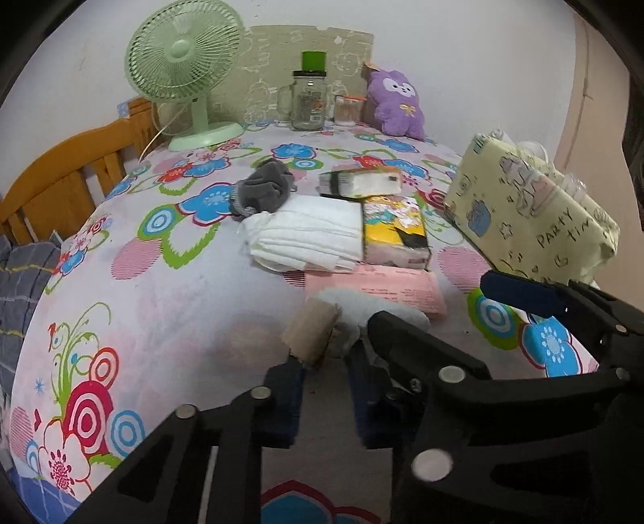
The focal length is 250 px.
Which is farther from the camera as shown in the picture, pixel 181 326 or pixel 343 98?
pixel 343 98

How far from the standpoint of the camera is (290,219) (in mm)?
164

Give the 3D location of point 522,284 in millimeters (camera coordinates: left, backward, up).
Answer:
(-114, -109, -2)

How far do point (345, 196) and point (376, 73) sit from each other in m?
0.54

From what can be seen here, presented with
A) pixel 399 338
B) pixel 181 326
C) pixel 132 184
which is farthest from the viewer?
pixel 132 184

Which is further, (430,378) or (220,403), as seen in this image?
(220,403)

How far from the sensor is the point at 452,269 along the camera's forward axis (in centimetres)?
18.2

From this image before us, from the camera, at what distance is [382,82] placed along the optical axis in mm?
449

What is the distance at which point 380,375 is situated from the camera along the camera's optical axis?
85 millimetres

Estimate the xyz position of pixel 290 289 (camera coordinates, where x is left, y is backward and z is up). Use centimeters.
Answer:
(2.2, -15.9, -0.5)

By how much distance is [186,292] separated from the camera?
5.97 inches

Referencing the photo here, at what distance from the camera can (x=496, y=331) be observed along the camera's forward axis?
0.467ft

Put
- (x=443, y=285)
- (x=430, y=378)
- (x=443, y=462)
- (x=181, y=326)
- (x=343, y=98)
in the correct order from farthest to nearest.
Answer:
(x=343, y=98) > (x=443, y=285) > (x=181, y=326) > (x=430, y=378) > (x=443, y=462)

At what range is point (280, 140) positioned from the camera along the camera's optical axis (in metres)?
0.39

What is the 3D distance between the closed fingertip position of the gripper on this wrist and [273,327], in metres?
0.03

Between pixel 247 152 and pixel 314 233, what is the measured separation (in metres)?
0.28

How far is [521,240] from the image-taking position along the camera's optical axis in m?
0.15

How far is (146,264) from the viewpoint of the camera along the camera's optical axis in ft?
0.55

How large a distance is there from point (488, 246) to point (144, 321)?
0.917 ft

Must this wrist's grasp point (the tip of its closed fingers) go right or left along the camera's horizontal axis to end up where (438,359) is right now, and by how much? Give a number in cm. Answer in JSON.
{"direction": "right", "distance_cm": 3.5}

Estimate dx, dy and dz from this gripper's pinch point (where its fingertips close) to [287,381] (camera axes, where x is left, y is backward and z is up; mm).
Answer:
(14, 45, -2)

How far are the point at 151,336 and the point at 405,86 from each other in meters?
0.70

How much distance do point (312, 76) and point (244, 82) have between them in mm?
201

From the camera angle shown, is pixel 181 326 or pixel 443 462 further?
pixel 181 326

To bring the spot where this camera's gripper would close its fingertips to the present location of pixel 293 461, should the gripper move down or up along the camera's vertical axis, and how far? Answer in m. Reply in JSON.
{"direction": "down", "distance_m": 0.046}

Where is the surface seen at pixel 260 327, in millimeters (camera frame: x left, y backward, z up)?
(37, -138, -26)

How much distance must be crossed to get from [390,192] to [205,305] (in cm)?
16.6
